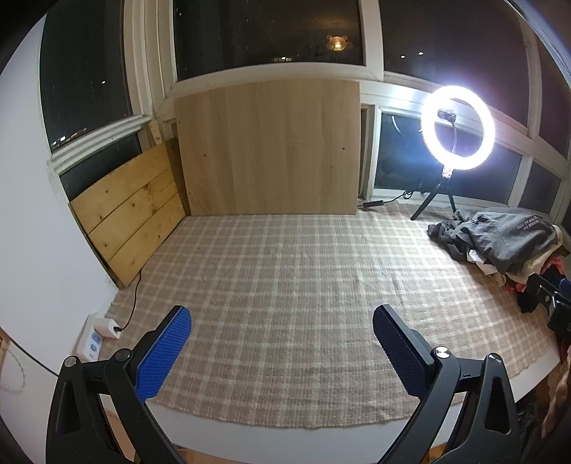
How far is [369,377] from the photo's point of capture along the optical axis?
0.280 meters

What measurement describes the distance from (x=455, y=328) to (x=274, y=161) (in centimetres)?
60.4

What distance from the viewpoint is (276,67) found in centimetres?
46.3

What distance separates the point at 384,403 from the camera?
0.778 feet

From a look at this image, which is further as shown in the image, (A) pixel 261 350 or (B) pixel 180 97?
(B) pixel 180 97

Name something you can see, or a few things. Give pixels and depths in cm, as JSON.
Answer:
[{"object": "pink-and-white checked woven cloth", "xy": [286, 286], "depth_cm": 45.0}]

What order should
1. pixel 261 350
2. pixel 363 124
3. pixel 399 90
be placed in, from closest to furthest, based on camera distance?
pixel 261 350
pixel 399 90
pixel 363 124

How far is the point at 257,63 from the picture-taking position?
475mm

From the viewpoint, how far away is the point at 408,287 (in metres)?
0.413

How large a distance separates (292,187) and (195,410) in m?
0.583

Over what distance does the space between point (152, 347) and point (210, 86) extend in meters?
0.666

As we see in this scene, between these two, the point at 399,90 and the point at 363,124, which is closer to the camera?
the point at 399,90

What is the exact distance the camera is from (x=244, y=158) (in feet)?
1.906

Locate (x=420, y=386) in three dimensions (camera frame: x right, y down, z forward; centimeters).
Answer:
(5.1, 5.4, 5.5)

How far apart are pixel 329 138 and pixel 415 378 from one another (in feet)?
1.907

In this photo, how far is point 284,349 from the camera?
33.9cm

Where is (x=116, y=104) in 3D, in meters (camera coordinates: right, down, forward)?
(-0.504, -0.412, 0.423)

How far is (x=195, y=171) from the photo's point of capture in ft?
1.997
